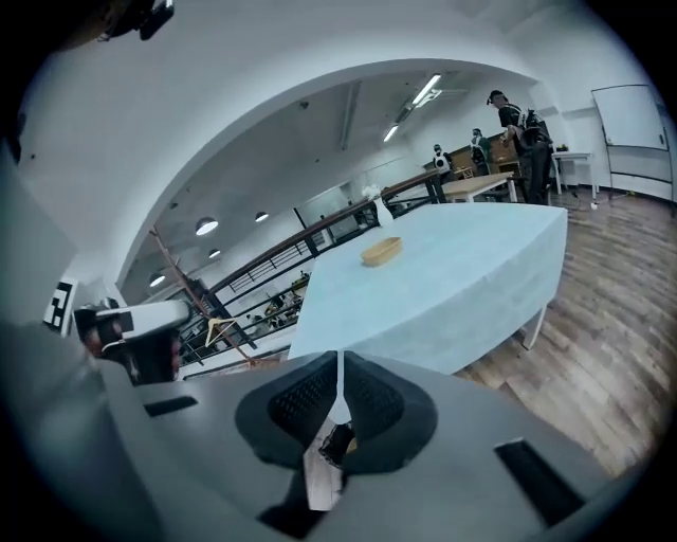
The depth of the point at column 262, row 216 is 550.8 cm.
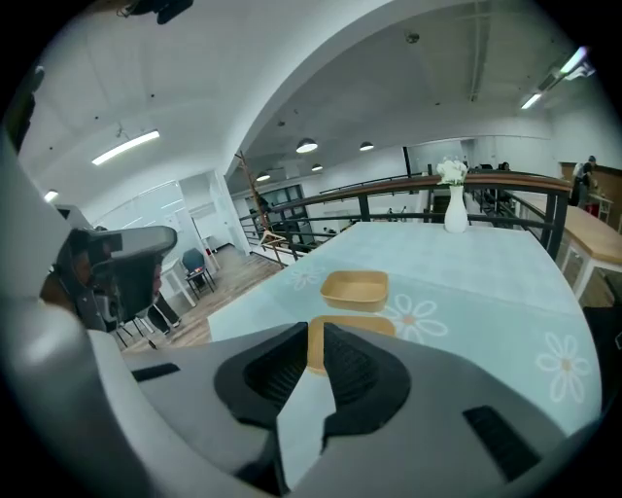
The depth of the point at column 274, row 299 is 45.9 cm.
